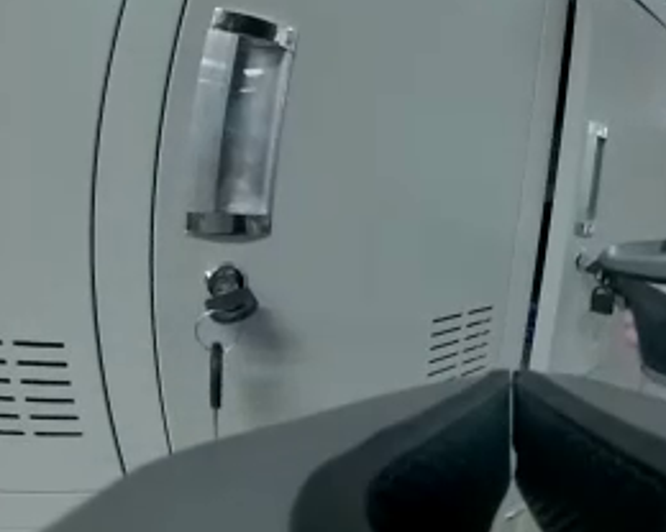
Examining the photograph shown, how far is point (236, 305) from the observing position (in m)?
0.199

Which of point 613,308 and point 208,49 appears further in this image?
point 613,308

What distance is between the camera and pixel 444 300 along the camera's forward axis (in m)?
0.283

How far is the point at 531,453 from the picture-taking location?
92 mm

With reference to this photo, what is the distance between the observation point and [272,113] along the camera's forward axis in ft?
0.648

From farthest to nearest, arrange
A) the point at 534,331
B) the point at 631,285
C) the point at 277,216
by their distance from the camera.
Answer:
the point at 534,331
the point at 631,285
the point at 277,216

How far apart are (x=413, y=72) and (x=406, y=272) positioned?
131mm

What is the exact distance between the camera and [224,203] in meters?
0.201

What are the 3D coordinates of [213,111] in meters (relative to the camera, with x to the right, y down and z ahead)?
(-0.060, -0.070, 0.187)

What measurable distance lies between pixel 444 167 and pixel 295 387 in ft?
0.555

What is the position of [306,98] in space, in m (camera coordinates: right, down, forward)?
(-0.019, -0.088, 0.205)

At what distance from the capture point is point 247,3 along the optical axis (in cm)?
17.8

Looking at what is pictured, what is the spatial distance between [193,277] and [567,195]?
0.965ft

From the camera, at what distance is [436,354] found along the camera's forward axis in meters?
0.293

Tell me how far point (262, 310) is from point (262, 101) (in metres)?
0.109

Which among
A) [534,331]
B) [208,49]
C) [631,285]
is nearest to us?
[208,49]

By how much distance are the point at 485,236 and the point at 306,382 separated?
0.163m

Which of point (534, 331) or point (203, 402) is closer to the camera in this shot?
point (203, 402)

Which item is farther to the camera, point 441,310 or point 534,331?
point 534,331

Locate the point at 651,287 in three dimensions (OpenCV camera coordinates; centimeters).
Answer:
(23.8, 2.9, 23.3)

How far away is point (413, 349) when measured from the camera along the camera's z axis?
0.282 metres

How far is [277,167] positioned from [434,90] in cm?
11.2

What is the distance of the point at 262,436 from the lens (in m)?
0.089
